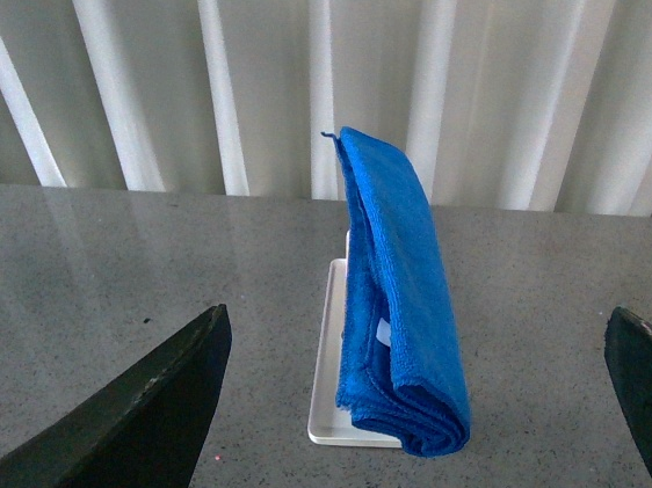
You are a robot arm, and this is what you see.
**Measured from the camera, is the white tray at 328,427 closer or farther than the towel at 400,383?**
Farther

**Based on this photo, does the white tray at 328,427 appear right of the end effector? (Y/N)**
N

